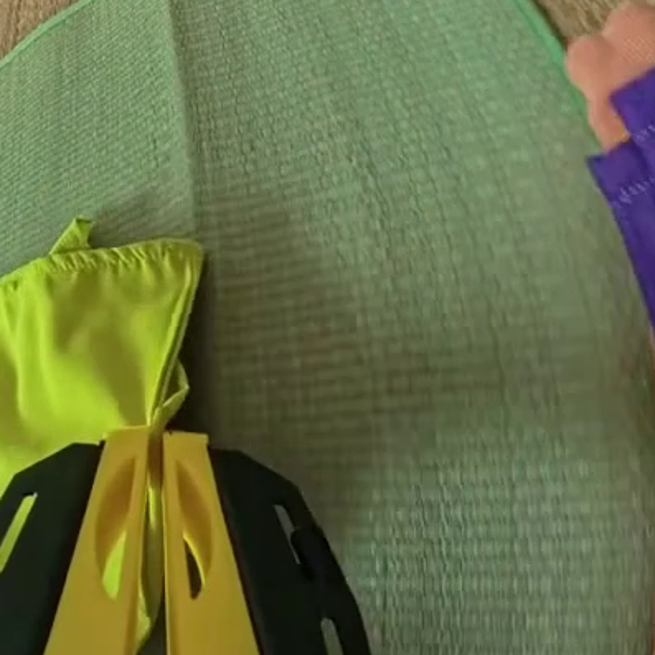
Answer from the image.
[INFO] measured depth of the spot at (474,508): 8.0 in
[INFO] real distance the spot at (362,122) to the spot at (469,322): 5.1 in
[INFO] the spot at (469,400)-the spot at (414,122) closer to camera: The spot at (469,400)
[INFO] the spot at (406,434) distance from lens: 8.7 in
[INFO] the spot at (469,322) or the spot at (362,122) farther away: The spot at (362,122)
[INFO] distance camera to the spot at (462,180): 9.7 in
